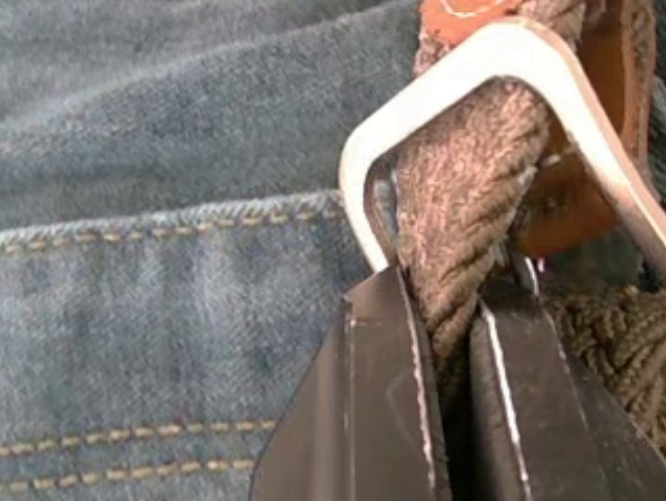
[request] Where in the image can you see the silver buckle?
[reply] column 635, row 193
